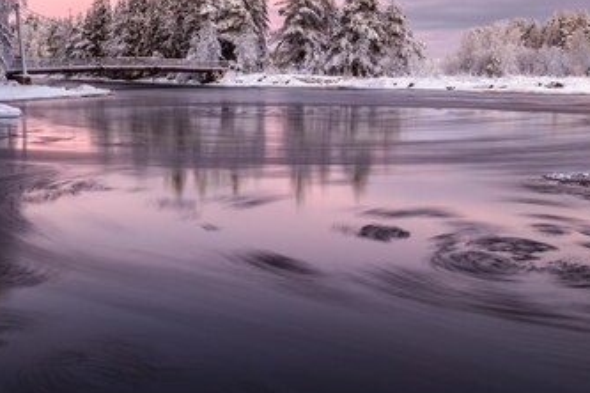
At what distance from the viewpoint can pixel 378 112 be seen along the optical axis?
4187 cm

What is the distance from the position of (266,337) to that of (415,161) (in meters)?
14.8

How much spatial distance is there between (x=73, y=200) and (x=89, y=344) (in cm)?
791

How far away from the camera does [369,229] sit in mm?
11964

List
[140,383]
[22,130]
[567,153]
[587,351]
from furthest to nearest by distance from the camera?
1. [22,130]
2. [567,153]
3. [587,351]
4. [140,383]

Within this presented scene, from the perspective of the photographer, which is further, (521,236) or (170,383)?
(521,236)

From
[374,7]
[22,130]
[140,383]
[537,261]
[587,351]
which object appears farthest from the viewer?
[374,7]

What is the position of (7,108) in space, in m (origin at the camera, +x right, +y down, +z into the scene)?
(-13.46, -4.12, 33.34)

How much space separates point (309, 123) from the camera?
3391 cm

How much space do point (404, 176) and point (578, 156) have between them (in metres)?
7.09

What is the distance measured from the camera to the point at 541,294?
8.64 m

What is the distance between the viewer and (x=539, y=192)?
51.9ft

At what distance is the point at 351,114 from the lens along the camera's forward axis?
39849 millimetres

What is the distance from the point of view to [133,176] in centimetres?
1731

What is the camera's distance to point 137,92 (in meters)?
60.3

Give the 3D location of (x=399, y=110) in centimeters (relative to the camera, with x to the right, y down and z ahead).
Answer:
(596, -499, 4377)

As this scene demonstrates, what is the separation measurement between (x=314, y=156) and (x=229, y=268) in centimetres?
1264

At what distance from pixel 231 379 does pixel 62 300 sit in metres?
2.77

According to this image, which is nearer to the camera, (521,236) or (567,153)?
(521,236)

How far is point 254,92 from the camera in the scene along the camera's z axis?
6318 centimetres

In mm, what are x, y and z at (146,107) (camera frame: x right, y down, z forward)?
(-8663, -5212, 42226)

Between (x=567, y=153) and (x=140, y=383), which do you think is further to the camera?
(x=567, y=153)

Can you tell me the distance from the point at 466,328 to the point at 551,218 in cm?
599
